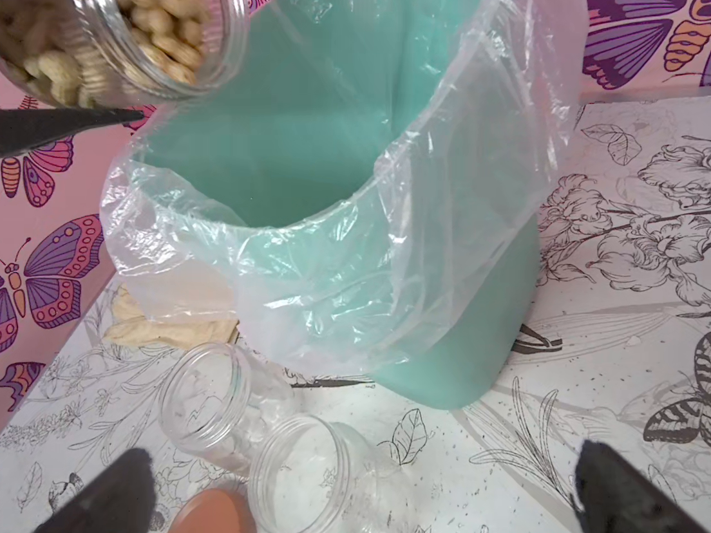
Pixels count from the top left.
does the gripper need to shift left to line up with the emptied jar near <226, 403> yep
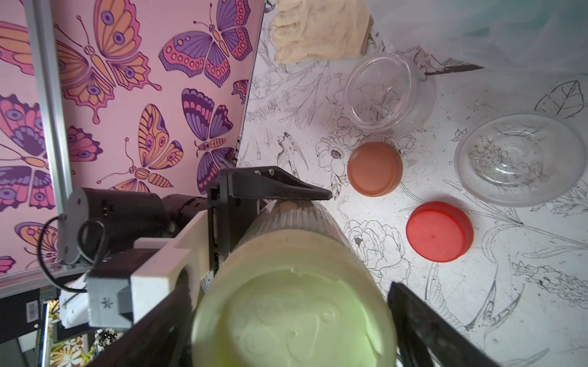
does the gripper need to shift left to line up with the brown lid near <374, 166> nope
